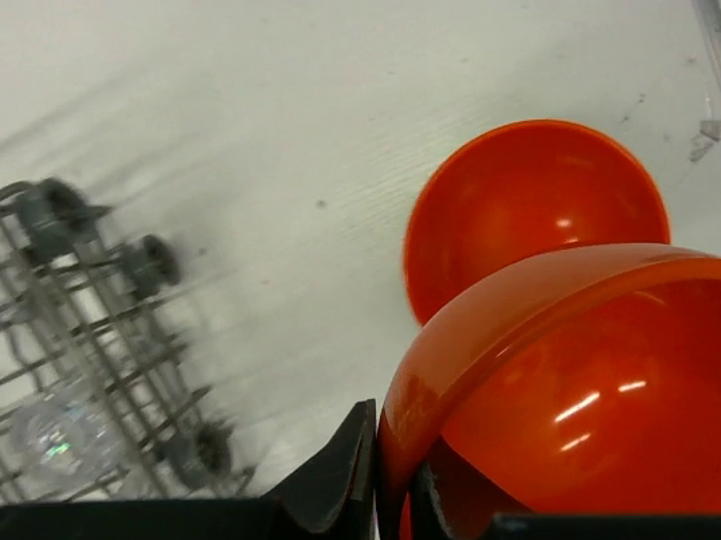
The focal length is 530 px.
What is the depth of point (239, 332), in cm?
31.3
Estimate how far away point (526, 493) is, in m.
0.167
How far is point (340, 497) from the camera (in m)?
0.079
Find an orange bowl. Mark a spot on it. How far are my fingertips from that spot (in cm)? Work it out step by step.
Where the fingertips would meet: pixel (389, 394), depth ≈ 14.9 cm
Orange bowl: pixel (535, 187), depth ≈ 23.1 cm
Forward = object depth − fingertip depth = 23.1 − 14.9 = 8.2 cm
Right of the fingertips ≈ 6.3 cm
Down from the fingertips ≈ -8.1 cm
Distance = √(forward² + right² + down²) = √(8.2² + 6.3² + (-8.1)²) = 13.1 cm
